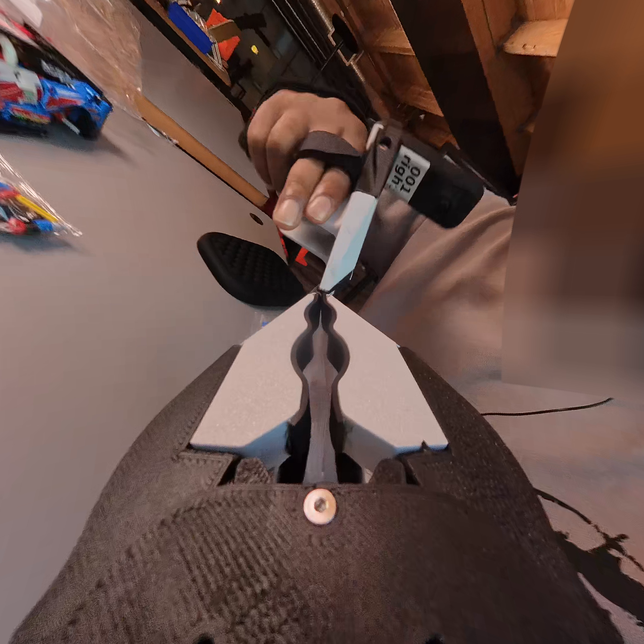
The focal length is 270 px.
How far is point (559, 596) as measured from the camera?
4.3cm

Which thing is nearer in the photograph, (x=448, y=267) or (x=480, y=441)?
(x=480, y=441)

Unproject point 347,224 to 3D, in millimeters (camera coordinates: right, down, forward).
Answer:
(15, -57, 158)

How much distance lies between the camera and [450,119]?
377.9cm

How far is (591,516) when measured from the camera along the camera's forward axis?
17.9 centimetres

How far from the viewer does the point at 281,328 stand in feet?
0.346

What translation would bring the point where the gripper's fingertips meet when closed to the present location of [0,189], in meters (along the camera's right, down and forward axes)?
(-0.227, -0.079, 0.039)

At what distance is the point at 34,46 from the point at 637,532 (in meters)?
0.597

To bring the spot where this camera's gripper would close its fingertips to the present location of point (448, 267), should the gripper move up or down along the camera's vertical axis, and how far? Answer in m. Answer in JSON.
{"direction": "up", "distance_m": 0.051}

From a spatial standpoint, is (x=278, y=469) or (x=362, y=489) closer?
(x=362, y=489)

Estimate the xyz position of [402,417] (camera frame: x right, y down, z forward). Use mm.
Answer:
(21, 25, 71)

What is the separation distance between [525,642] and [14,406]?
8.34 inches

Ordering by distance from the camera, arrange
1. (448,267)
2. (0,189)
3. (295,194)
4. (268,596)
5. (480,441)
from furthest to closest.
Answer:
(448,267) > (0,189) > (295,194) > (480,441) > (268,596)

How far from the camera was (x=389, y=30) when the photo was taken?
455.6cm

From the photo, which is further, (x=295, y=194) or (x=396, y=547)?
(x=295, y=194)

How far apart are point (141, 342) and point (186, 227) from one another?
0.219 meters

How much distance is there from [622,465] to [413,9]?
14.741ft

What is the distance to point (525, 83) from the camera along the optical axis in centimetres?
357.9

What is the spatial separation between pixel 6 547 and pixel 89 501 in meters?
0.028

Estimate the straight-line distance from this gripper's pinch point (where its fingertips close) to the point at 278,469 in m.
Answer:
0.156

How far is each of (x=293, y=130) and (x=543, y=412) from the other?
11.03 inches

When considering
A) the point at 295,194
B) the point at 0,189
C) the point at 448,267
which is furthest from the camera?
the point at 448,267

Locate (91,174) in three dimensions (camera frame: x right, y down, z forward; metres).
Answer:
(-0.254, -0.163, 0.298)

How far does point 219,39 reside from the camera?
2220mm

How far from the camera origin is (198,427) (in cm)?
6.8

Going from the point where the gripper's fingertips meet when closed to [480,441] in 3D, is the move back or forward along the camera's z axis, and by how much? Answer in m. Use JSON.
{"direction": "back", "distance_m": 0.087}

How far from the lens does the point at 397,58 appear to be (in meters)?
4.803
